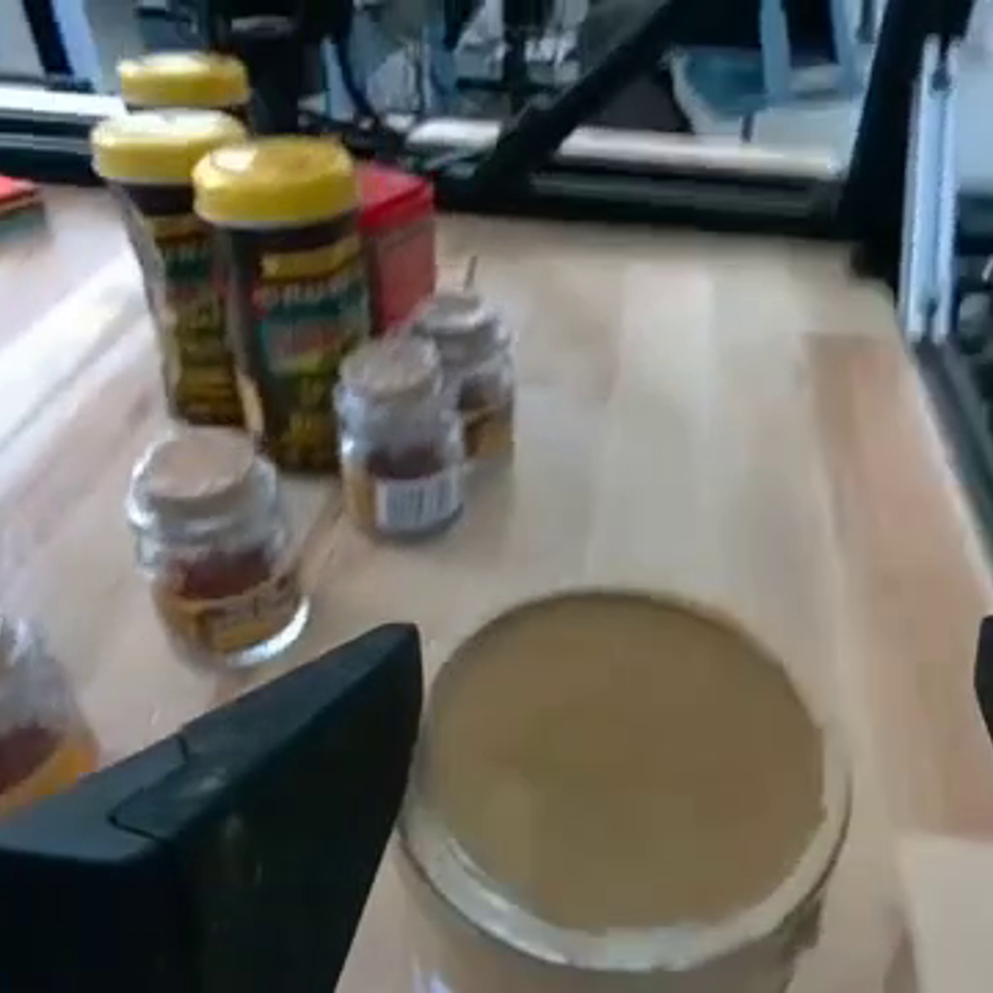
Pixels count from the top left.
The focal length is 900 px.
What distance separates the tan-lidded seasoning jar near (x=216, y=542) from the lid near (x=150, y=142)? Give it in cm. Roughly is fine.
14

How much is the width of the tan-lidded seasoning jar near (x=216, y=542)? Give it in cm. Roughly is fine.
4

How long is the tan-lidded seasoning jar near (x=216, y=542), measured along its longest visible side? Give it in cm. Roughly is fine.
7

Which is closest to the camera between the tan-lidded seasoning jar near (x=216, y=542) and the lid near (x=150, y=142)?
tan-lidded seasoning jar

